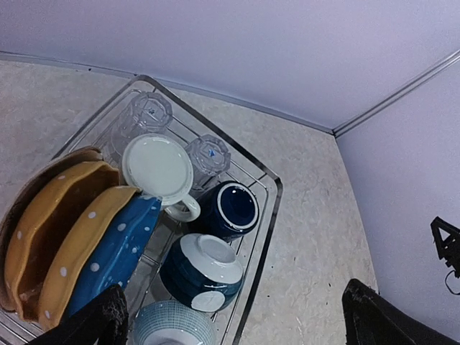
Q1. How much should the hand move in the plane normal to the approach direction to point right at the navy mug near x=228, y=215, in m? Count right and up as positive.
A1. (-0.003, -0.118)

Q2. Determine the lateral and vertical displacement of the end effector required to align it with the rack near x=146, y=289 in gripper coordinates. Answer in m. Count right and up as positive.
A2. (-0.127, -0.219)

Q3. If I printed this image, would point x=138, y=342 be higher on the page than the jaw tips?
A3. No

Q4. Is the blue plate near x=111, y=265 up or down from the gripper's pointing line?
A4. down

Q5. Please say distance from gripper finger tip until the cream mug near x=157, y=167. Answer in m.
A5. 0.244

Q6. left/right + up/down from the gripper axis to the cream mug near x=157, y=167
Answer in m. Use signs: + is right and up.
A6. (-0.093, -0.043)

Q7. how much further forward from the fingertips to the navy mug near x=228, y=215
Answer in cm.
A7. 22.3

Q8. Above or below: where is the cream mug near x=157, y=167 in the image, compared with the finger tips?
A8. Above

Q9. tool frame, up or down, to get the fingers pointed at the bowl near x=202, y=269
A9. down

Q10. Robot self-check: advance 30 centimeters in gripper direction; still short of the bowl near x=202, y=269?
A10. No

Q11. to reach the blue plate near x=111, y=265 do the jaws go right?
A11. No

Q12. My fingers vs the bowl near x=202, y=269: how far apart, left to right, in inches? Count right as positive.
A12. -1.3

